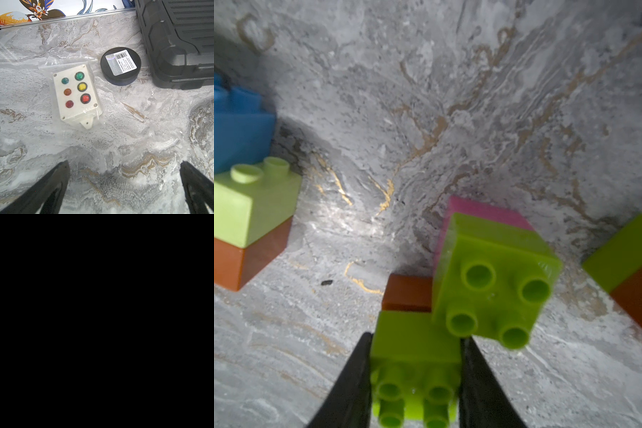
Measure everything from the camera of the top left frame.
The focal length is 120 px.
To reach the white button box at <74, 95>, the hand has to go left.
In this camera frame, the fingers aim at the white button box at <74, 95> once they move up.
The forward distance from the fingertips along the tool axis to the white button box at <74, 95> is 11 cm.
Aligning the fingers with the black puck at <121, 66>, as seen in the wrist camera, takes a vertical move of 4 cm up.
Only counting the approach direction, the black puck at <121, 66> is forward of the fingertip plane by 18 cm.
